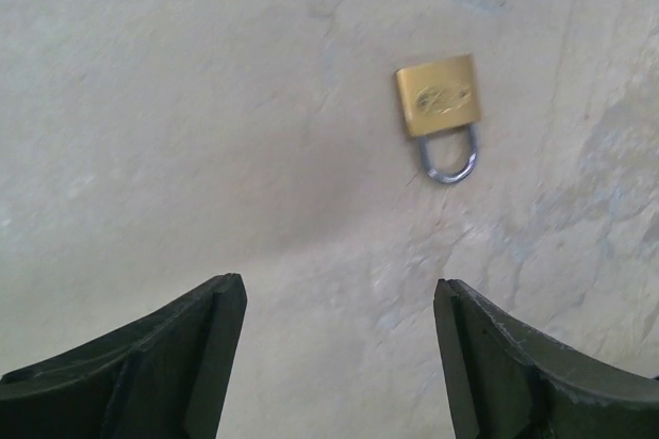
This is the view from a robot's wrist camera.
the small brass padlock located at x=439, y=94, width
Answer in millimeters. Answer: I'd put it at 37 millimeters.
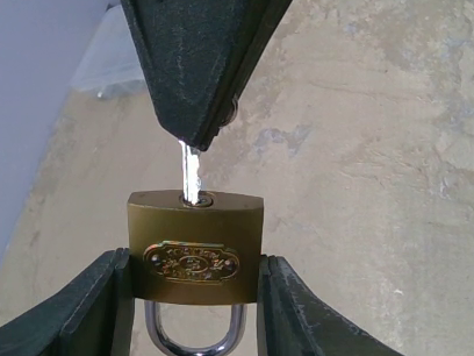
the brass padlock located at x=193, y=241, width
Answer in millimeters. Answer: I'd put it at 35 millimeters.
